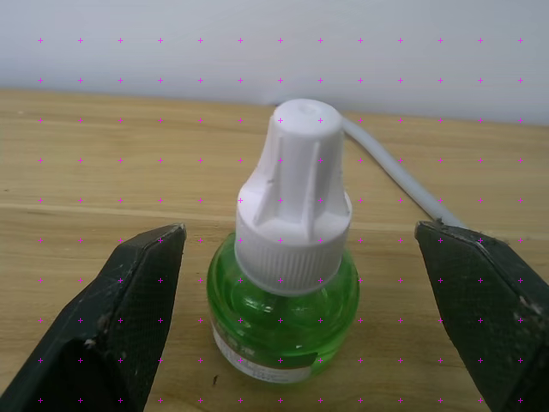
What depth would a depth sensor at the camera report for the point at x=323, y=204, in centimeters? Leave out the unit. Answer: 6.6
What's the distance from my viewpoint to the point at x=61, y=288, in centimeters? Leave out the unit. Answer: 11.7
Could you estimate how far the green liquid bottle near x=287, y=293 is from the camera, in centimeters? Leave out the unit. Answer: 7.7
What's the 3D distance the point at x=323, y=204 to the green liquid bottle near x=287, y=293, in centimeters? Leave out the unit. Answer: 2.4
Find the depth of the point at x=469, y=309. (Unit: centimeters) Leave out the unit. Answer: 7.3
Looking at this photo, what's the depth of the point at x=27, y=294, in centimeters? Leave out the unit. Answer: 11.5
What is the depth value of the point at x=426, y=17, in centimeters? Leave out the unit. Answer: 18.8
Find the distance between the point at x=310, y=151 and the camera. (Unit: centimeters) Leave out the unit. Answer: 6.0
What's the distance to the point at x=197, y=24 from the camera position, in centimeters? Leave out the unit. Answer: 19.5
